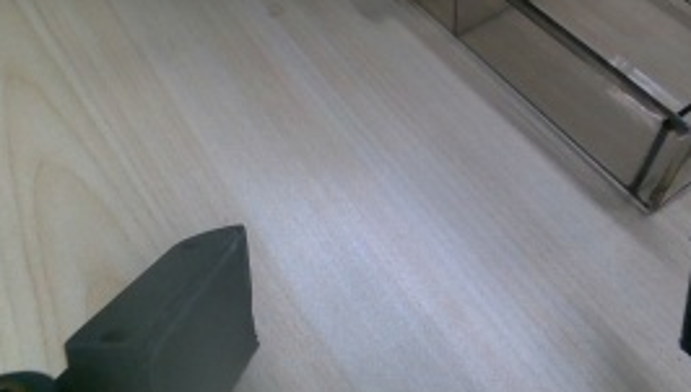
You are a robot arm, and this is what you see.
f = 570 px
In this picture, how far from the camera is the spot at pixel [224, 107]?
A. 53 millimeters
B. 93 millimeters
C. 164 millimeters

C

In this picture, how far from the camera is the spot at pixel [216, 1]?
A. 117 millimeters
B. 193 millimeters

B

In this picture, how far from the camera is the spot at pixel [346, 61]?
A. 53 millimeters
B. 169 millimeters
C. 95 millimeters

B

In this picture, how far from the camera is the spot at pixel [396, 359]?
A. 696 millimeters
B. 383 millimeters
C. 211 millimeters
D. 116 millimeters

D

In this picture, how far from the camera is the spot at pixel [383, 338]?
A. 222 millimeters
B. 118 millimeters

B

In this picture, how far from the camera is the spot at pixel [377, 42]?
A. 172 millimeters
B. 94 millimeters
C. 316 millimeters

A

